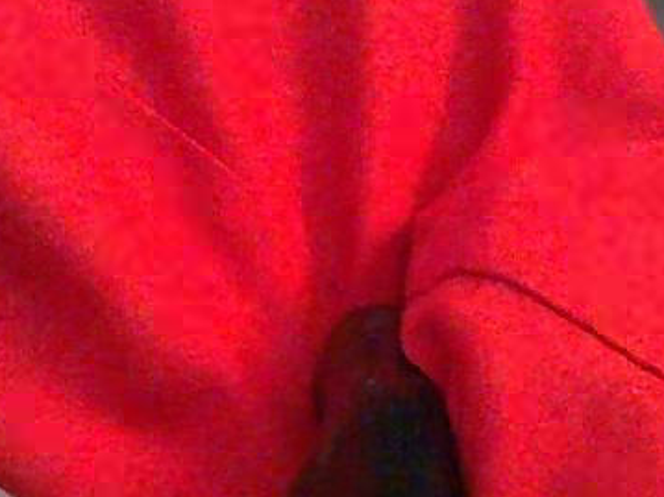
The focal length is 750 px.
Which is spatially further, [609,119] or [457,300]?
[609,119]

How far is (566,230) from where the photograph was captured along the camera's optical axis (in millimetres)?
81

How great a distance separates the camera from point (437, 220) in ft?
0.296

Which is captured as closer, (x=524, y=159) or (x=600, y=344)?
(x=600, y=344)

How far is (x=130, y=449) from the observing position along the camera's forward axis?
8.8 cm

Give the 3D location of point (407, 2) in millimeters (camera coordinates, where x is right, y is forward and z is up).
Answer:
(11, 106, 34)

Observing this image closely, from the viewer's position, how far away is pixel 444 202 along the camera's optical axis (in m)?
0.093

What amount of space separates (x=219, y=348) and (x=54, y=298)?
0.81 inches

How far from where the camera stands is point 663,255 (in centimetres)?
7.7

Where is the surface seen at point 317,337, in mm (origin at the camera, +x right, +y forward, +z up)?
(-2, 94, -11)

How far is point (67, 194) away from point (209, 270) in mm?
19

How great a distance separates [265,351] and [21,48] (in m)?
0.048

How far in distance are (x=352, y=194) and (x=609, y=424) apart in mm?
51

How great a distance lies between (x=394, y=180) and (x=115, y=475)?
0.169ft

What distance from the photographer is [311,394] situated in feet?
0.276

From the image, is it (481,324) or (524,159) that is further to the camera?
(524,159)

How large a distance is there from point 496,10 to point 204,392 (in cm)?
6.6

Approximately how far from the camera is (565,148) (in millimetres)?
97

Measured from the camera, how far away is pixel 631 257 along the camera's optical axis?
7.7 cm

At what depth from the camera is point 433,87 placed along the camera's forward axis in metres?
0.106

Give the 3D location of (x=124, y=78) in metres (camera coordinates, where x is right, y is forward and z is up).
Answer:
(-0.027, 0.100, 0.022)
